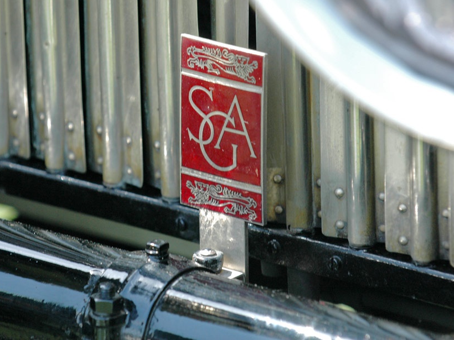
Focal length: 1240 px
The longest measurement of the red enamel badge seen at (221, 127) is around 11.0 centimeters.
The distance between the lens and the red enamel badge seen at (221, 127) is 78.9 centimeters.
For the red enamel badge seen at (221, 127), the width is 5.2 centimeters.
A gripper closing on the hex bolt seen at (107, 312) needs an opening of about 1.9 centimeters.
A straight line from the red enamel badge seen at (221, 127) to the hex bolt seen at (107, 312) would be 17.8 centimeters long.
The hex bolt seen at (107, 312) lies at roughly 65.8 centimeters from the camera.
